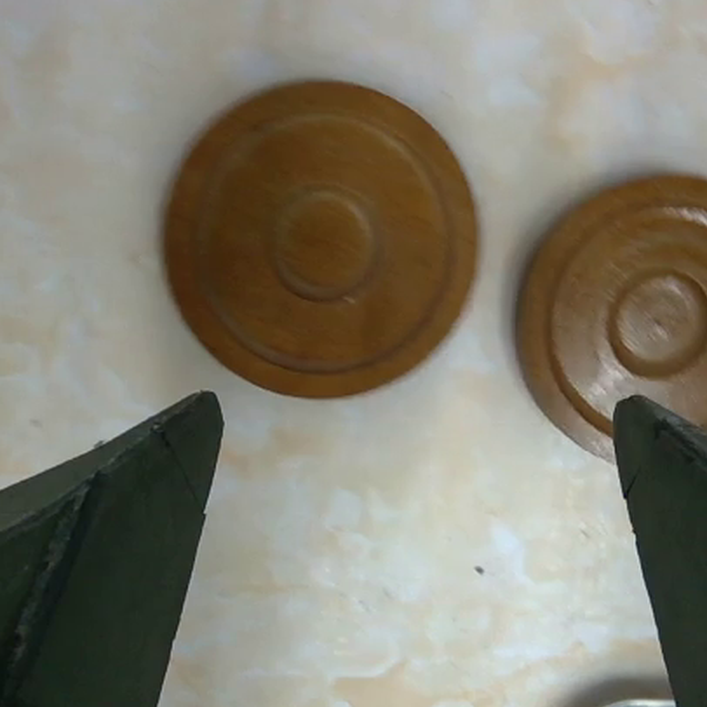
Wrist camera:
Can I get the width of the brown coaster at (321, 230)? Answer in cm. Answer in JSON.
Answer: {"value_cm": 10.5}
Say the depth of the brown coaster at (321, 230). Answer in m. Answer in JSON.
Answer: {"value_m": 0.239}
